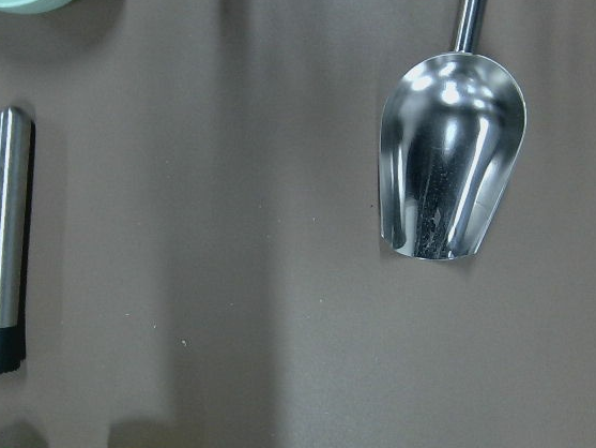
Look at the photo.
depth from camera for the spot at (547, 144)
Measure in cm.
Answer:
36.8 cm
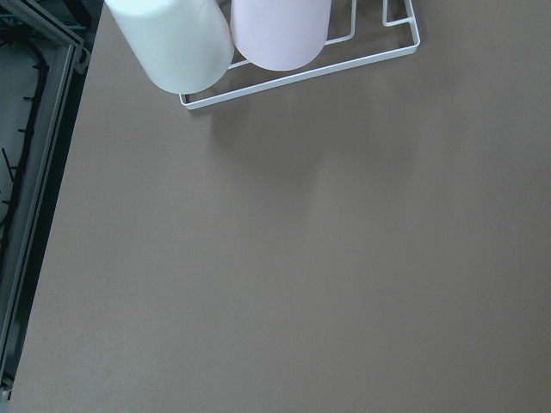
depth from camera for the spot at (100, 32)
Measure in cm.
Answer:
40.5 cm
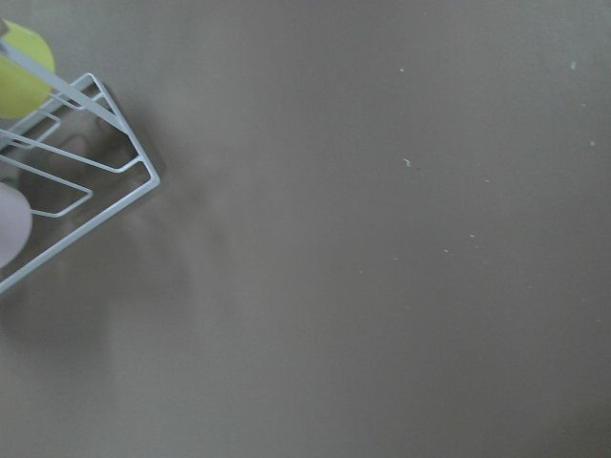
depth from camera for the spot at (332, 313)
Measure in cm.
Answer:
38.5 cm
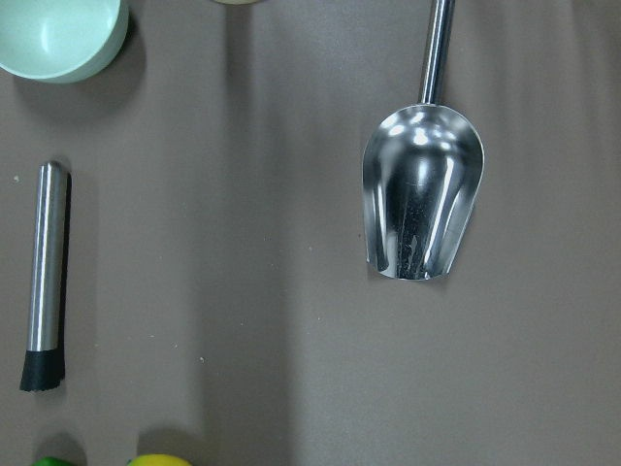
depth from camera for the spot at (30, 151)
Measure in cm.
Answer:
43.1 cm
